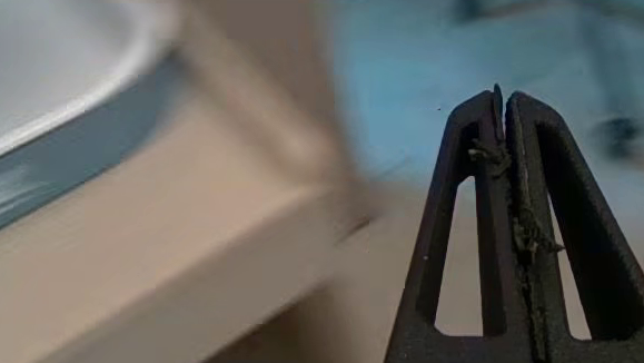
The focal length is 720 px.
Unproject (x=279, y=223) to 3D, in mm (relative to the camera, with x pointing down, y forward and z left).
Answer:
(27, 495, 26)

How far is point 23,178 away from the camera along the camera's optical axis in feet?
1.718

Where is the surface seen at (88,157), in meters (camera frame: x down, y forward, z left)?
(-0.018, 0.542, 0.161)

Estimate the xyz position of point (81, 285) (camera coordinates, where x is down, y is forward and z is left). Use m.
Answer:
(0.064, 0.486, 0.147)

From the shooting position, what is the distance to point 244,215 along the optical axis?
49.8cm

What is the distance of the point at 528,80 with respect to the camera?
1936 millimetres

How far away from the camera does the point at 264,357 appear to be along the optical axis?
0.994m

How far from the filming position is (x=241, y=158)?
0.539 meters

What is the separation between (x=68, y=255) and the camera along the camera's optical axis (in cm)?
50.6

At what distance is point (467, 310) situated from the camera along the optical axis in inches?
55.04

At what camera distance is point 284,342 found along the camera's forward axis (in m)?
1.002

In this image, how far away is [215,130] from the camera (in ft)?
1.854
